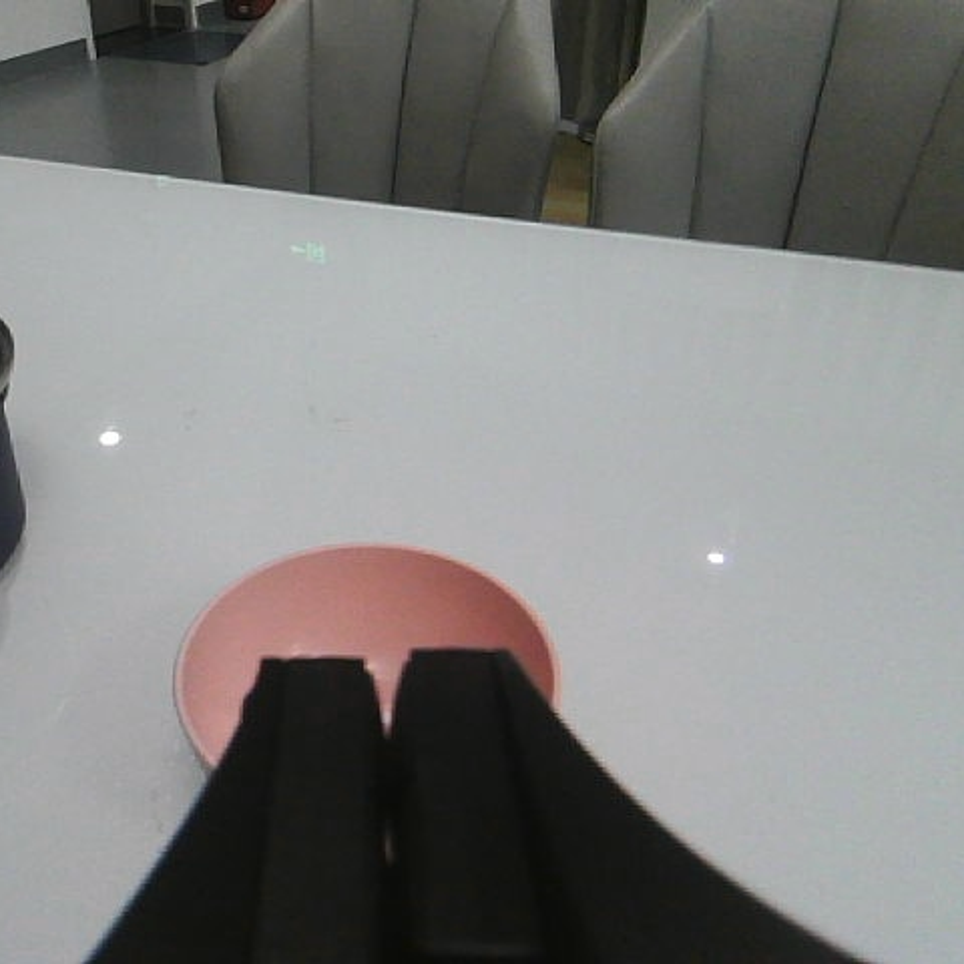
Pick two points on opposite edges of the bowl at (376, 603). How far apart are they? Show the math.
Physical size: about 13.3 cm
Opposite edges: (175, 673), (529, 609)
Size in the image = sqrt((529 - 175)^2 + (673 - 609)^2) = 360 px
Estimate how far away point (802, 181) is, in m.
1.208
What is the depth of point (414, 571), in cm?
41.0
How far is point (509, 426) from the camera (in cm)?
59.9
